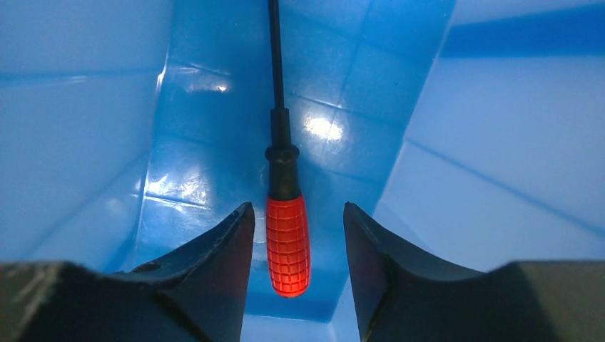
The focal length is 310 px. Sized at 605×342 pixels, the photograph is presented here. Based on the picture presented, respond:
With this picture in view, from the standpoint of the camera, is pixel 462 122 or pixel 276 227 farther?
pixel 276 227

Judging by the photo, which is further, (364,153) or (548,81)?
(364,153)

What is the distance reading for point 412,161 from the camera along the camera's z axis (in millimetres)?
163

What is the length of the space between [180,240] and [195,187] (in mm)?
31

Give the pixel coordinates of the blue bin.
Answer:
[85, 107]

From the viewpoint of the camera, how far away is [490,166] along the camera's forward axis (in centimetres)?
11.8

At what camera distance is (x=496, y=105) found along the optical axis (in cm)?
12.0

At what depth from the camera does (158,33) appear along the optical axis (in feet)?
0.411

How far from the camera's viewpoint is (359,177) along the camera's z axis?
17.3cm

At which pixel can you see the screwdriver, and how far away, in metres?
[287,243], 0.158 metres

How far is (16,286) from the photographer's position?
3.4 centimetres

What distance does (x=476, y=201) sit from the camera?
0.399ft

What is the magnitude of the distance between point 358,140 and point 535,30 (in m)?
0.085

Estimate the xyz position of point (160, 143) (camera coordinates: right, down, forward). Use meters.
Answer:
(-0.067, -0.015, 0.145)

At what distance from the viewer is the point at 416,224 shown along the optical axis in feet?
0.500

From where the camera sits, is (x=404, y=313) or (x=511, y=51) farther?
(x=511, y=51)

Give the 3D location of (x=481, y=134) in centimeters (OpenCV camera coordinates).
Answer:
(7.3, -1.6, 12.5)

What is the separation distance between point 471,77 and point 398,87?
0.116 feet

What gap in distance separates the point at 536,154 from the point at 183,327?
11.6 centimetres
